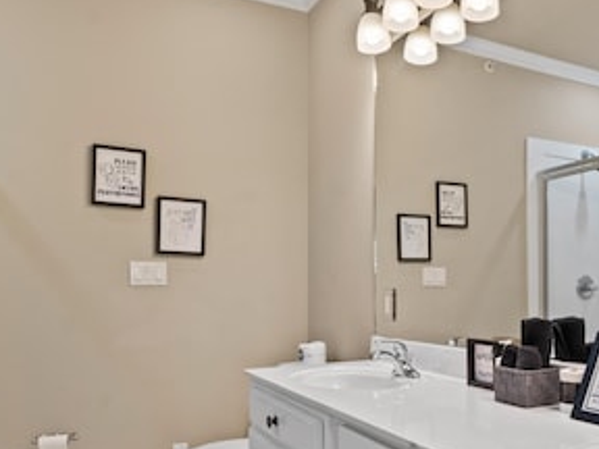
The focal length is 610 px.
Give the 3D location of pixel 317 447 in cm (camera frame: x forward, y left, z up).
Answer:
(155, -5, -59)

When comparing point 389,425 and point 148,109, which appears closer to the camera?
point 389,425

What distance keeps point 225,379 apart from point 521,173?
1.83m

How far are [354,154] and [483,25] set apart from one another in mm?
923

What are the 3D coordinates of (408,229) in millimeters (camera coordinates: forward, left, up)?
(2372, -436, -23)

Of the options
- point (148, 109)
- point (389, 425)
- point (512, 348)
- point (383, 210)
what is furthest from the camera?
point (148, 109)

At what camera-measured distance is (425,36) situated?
7.67ft

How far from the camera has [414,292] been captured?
2.33 meters

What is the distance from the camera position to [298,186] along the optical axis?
3.25 metres

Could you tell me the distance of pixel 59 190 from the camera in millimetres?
2865

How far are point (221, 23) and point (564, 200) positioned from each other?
2.12m

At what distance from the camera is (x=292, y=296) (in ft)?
10.4

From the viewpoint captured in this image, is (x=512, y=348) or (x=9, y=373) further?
(x=9, y=373)

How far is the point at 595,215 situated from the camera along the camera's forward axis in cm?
150

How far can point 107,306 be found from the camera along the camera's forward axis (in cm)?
287

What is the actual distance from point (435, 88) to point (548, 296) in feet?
3.15

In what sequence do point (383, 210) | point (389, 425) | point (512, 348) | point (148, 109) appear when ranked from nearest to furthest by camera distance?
1. point (389, 425)
2. point (512, 348)
3. point (383, 210)
4. point (148, 109)

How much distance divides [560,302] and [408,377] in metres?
0.63

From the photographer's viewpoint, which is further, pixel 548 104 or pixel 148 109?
pixel 148 109

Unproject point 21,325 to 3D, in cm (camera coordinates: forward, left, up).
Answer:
(276, 113, -44)

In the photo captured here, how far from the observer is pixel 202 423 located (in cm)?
294

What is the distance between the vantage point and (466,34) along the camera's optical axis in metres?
2.10

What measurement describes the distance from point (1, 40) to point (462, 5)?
1906 mm
